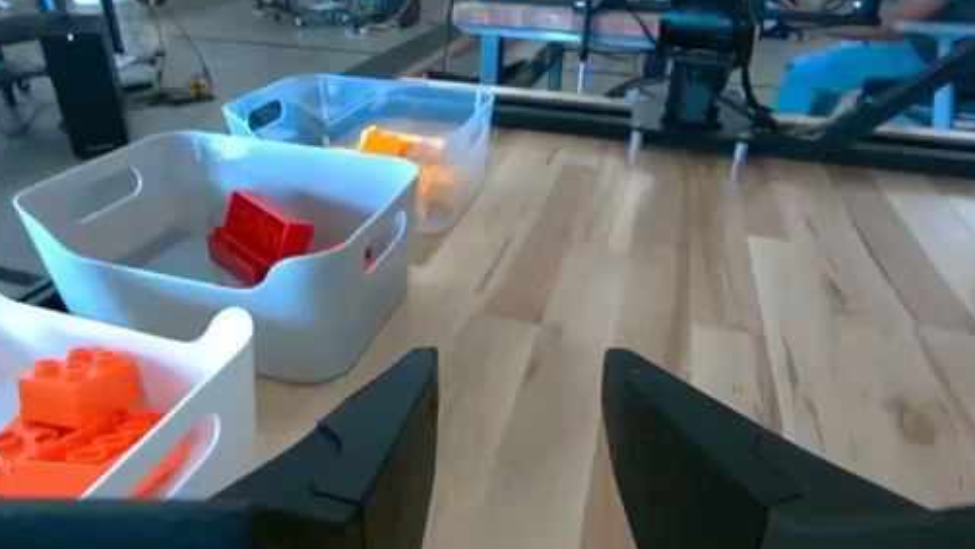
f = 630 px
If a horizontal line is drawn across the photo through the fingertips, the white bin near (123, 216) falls above it.
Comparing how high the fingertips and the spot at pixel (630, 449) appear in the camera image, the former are higher.
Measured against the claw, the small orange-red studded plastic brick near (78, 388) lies left.
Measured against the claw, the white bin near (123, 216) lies left.
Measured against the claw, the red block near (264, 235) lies left.
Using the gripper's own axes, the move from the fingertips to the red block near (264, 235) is 5.4 inches to the left, 2.1 inches down and 10.6 inches forward.
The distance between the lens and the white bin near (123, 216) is 15.7 inches.
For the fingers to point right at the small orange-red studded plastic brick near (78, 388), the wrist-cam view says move down.
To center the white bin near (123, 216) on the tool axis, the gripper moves 9.3 inches to the left and 1.9 inches down.
